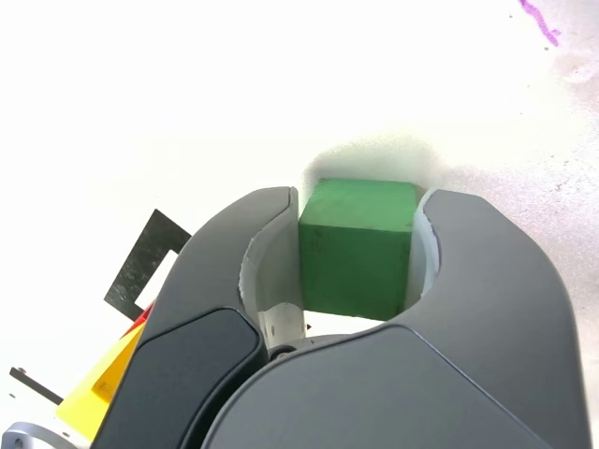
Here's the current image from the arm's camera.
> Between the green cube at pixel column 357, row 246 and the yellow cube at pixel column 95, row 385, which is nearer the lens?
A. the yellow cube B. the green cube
B.
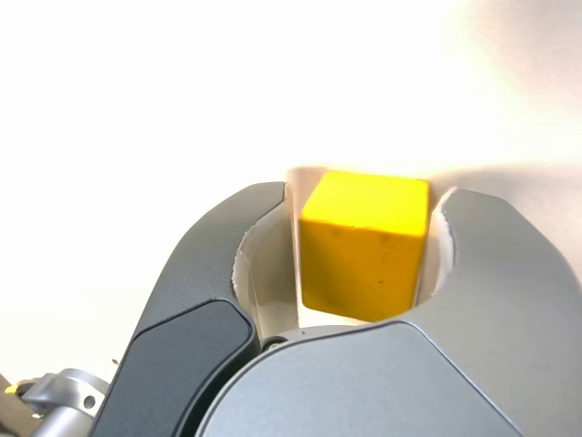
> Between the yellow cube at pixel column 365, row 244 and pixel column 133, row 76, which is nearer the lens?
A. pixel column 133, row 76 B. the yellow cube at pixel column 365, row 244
B.
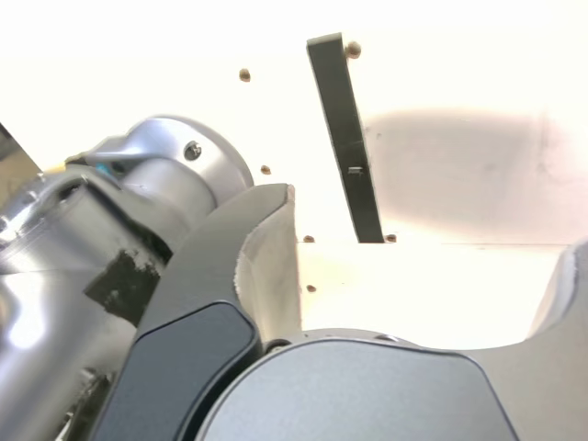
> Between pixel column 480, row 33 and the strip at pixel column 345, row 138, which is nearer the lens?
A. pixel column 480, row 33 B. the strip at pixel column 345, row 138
A.
